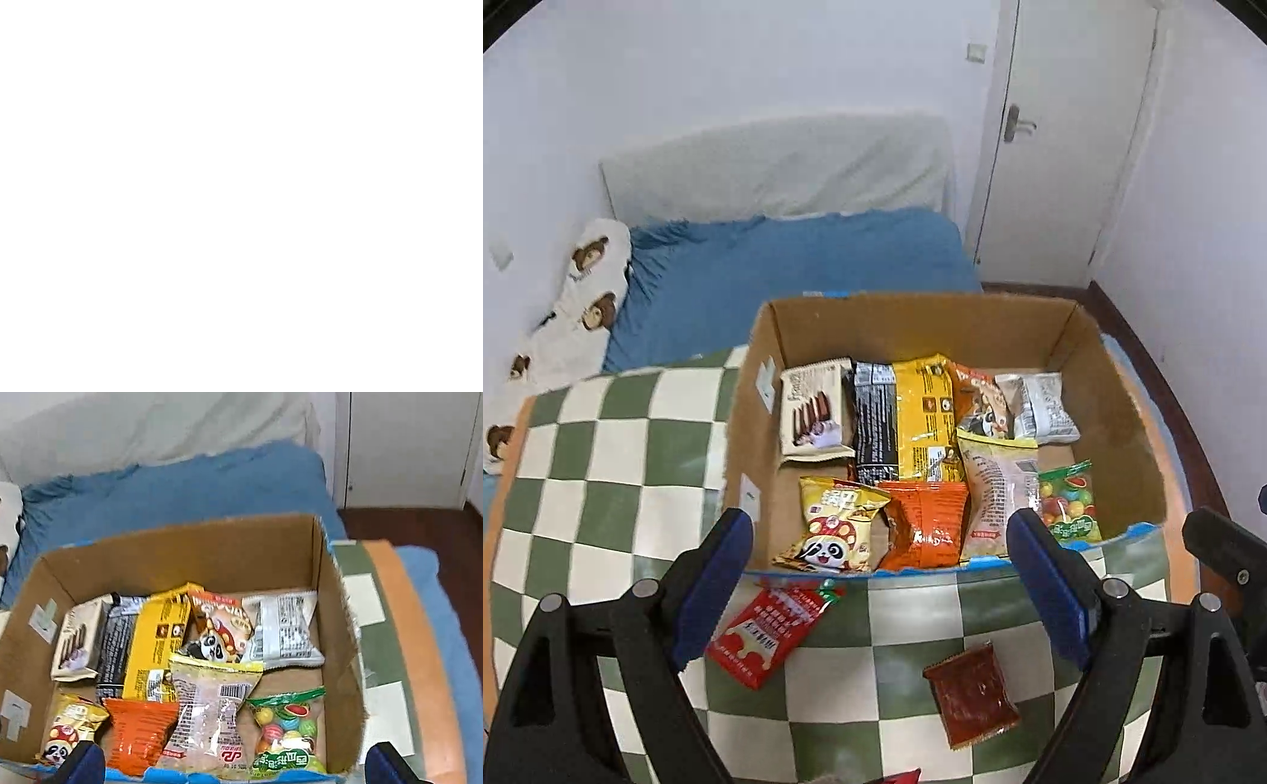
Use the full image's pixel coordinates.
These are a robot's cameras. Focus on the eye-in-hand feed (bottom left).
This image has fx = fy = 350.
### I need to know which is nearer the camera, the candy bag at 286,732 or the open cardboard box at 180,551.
the candy bag

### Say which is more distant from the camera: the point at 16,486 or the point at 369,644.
the point at 16,486

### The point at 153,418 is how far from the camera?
around 4.7 ft

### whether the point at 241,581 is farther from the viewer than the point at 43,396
no

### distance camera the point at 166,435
around 4.9 ft

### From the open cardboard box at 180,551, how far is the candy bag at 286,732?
around 0.8 ft

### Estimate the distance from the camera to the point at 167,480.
around 4.7 ft

